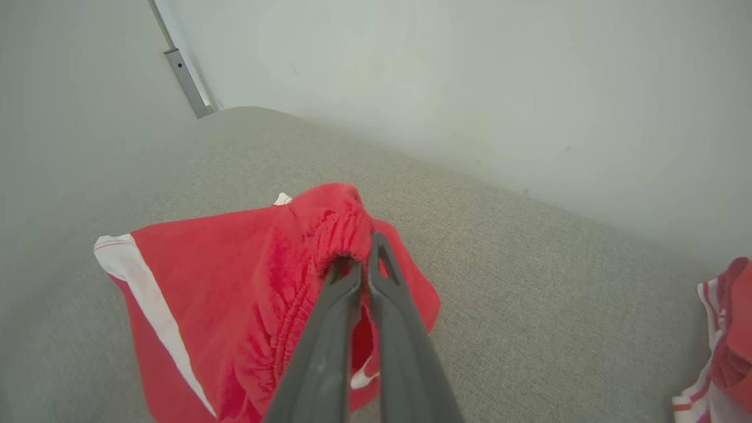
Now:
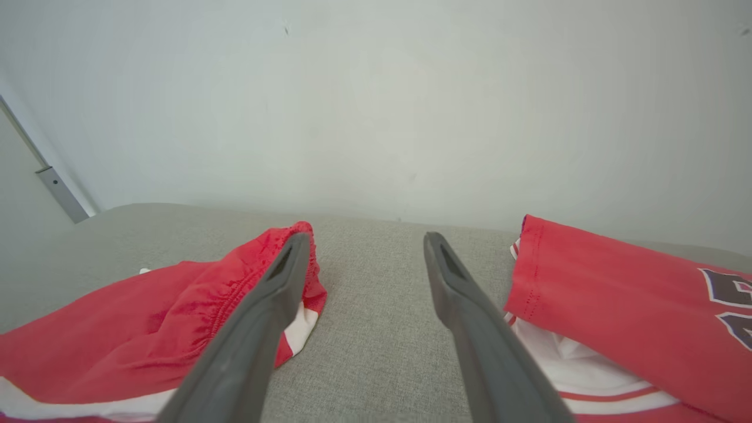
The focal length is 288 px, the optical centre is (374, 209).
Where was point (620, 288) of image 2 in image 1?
out of view
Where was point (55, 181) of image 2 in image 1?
[179, 64]
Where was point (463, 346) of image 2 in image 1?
on the gripper
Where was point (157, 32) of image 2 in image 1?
out of view
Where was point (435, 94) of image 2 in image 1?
[654, 55]
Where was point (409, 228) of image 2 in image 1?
[563, 218]
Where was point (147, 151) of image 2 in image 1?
[269, 51]
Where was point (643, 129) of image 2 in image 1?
out of view
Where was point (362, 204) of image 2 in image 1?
[488, 163]
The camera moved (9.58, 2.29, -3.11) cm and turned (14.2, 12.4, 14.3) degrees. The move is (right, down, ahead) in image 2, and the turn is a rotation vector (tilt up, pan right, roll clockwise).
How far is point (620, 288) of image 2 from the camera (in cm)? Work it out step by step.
Same point in image 1: out of view, so can't triangulate
Estimated depth ≈ 20.8 cm
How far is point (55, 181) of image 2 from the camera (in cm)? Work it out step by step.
Same point in image 1: (179, 64)
Lens distortion: too large to triangulate
Estimated depth ≈ 77.1 cm
